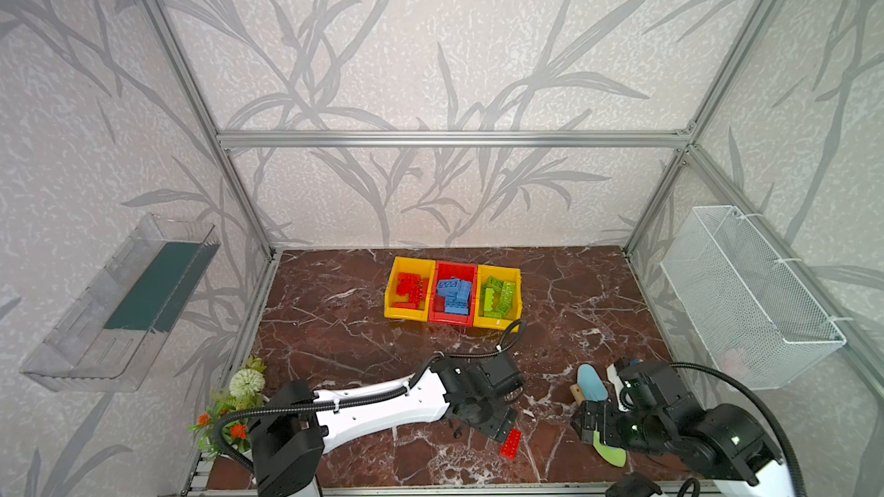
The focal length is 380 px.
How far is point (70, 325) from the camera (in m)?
0.597
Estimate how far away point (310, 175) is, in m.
1.064
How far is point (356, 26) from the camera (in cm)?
79.2
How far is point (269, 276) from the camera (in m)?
1.190
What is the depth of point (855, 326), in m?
0.607
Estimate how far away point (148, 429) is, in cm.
76.4
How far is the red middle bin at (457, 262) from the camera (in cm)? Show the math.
Edges: (436, 260), (478, 264)
Physical size: about 11.8 cm
Size in the image = sqrt((478 - 436)^2 + (264 - 260)^2) = 42 px
Distance = focal length * physical size / size in the image = 380 * 11.8 / 42 = 106.8 cm
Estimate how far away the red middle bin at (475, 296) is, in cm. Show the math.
Edges: (472, 327), (478, 264)
Physical size: about 18.2 cm
Size in the image = sqrt((478 - 472)^2 + (327 - 264)^2) = 63 px
Distance = focal length * physical size / size in the image = 380 * 18.2 / 63 = 109.8 cm
